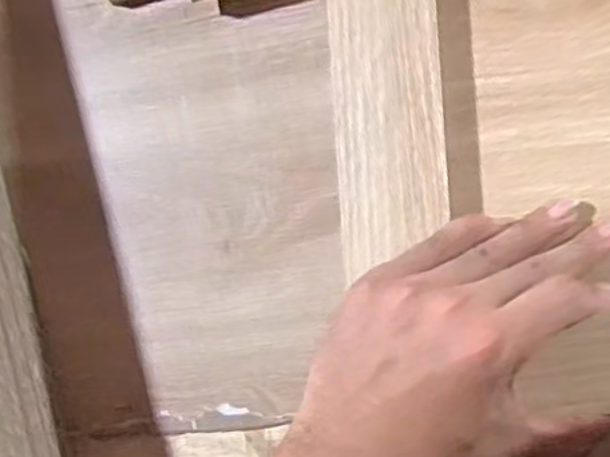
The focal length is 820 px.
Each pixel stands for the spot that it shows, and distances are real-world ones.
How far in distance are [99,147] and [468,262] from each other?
34.6 cm

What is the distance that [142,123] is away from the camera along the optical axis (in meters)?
0.623

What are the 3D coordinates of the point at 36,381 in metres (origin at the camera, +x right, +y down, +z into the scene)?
(-0.194, 0.113, 0.596)

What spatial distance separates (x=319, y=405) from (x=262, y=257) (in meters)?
0.228

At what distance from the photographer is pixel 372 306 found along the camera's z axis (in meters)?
0.381

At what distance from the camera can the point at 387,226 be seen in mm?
421

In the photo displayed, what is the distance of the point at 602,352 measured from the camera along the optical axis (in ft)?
1.287

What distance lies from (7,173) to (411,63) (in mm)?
362

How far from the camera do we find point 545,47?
43.3 cm

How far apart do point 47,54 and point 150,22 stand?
104 millimetres

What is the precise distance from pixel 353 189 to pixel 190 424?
255mm

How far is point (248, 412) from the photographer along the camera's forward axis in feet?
1.910

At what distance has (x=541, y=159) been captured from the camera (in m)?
0.425

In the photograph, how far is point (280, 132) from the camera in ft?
1.993

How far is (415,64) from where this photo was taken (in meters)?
0.428

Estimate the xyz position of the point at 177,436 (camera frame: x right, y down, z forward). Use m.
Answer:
(-0.093, 0.154, 0.590)

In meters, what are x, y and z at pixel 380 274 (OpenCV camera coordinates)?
(0.037, 0.023, 0.389)
